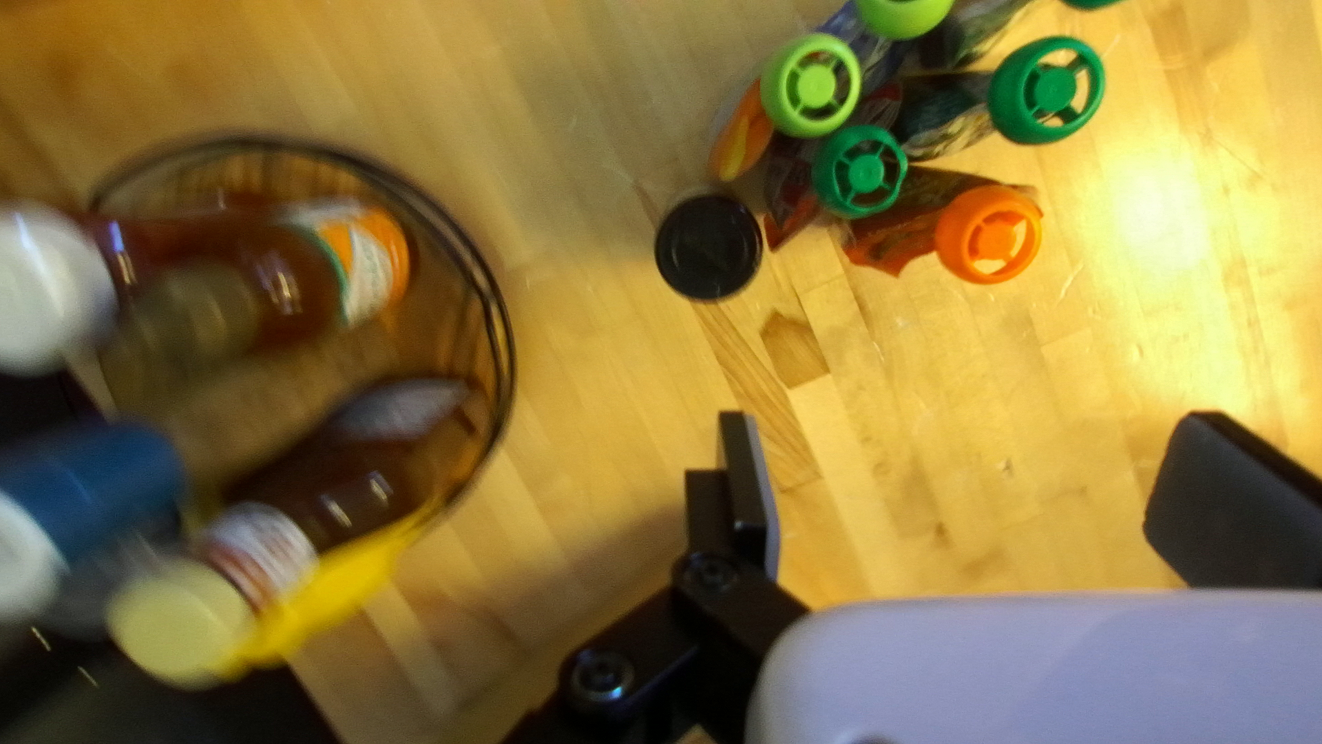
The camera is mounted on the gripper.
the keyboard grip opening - Not found.
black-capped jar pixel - (709, 247)
